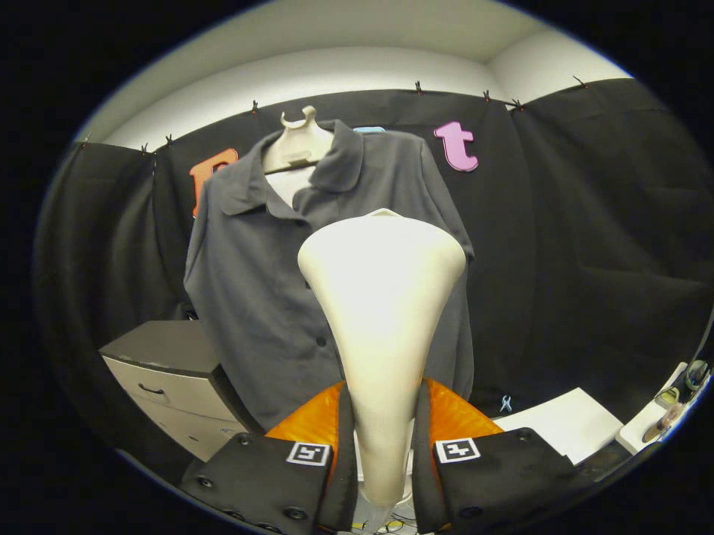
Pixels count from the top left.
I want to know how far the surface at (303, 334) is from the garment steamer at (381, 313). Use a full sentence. A string stretched from the surface at (303, 334) to the garment steamer at (381, 313) would measure 26.3 cm.
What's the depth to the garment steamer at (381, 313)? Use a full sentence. In camera coordinates, the garment steamer at (381, 313) has a depth of 11.7 cm.
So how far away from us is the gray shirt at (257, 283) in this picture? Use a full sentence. From the viewpoint of this photo, the gray shirt at (257, 283) is 34.4 cm away.
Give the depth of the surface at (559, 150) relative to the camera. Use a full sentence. The camera is separated from the surface at (559, 150) by 67.2 cm.
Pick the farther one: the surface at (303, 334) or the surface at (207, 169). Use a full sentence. Of the surface at (303, 334) and the surface at (207, 169), the one with the larger depth is the surface at (207, 169).
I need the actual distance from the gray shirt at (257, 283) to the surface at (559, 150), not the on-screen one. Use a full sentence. The real-world distance between the gray shirt at (257, 283) and the surface at (559, 150) is approximately 132.2 cm.
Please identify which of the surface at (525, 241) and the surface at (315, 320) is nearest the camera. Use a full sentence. Measured from the camera, the closer of the surface at (525, 241) and the surface at (315, 320) is the surface at (315, 320).
